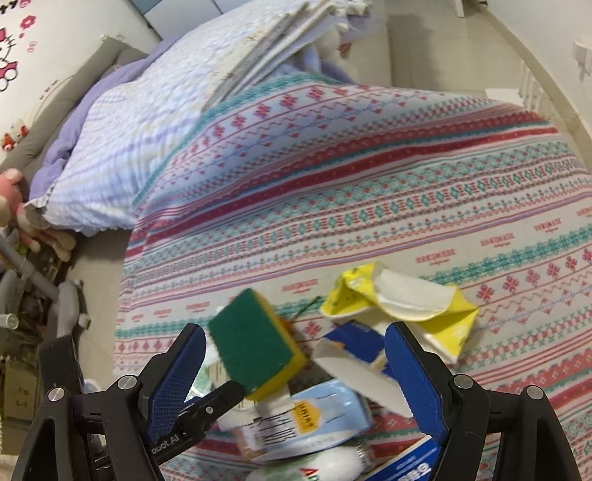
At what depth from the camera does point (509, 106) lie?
247 millimetres

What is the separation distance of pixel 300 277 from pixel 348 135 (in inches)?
6.33

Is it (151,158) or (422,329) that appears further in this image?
(151,158)

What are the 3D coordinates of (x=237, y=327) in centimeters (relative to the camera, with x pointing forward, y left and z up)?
(23.2, 5.3, -6.7)

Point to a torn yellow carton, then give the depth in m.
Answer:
[400,307], 0.188 m

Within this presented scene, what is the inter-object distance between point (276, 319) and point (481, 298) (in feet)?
0.615

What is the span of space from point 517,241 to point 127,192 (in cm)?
68.8

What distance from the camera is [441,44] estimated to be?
0.921 metres

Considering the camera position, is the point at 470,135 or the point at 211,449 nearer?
the point at 211,449

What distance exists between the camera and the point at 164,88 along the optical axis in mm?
580

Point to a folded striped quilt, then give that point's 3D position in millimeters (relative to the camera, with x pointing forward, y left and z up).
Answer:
(122, 147), at (491, 386, 227)

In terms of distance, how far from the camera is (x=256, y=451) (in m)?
0.192

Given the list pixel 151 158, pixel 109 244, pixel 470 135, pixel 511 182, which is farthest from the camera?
pixel 109 244

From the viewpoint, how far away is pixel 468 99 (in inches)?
9.61

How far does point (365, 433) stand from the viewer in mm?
198

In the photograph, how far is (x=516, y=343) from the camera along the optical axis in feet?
0.582

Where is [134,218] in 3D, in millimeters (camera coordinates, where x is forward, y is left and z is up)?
(586, 396, 79)

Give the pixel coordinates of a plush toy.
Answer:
(11, 199)

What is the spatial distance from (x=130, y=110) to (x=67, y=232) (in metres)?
1.036

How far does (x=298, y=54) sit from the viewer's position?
0.241m
